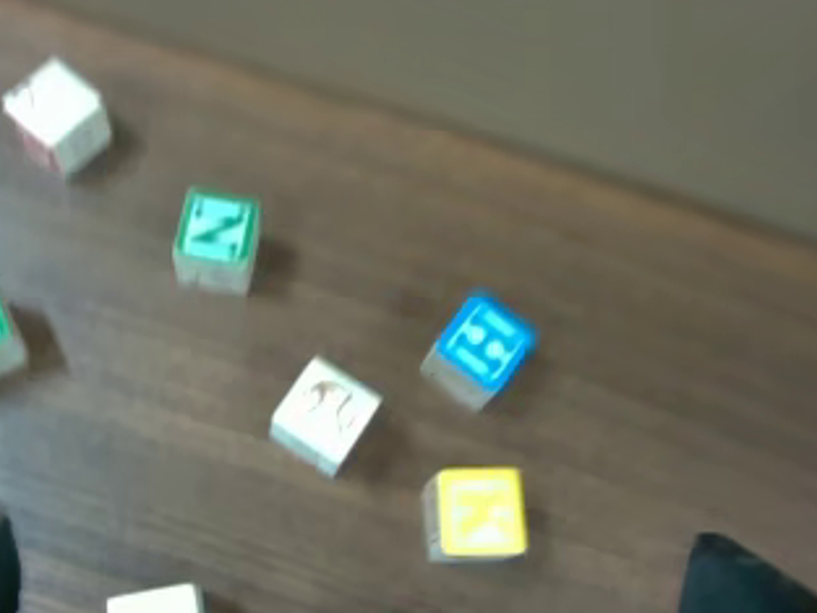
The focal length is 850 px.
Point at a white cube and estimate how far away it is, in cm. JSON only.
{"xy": [58, 113], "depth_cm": 35.4}
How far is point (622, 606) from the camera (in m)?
0.325
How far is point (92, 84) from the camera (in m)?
0.399
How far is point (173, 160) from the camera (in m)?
0.386
